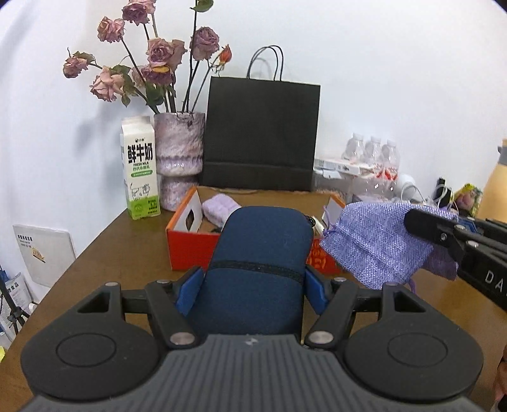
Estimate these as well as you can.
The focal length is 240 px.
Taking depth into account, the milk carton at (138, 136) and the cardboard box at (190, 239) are 11.2 inches apart.
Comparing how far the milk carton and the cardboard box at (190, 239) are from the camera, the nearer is the cardboard box.
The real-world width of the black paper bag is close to 9.8 inches.
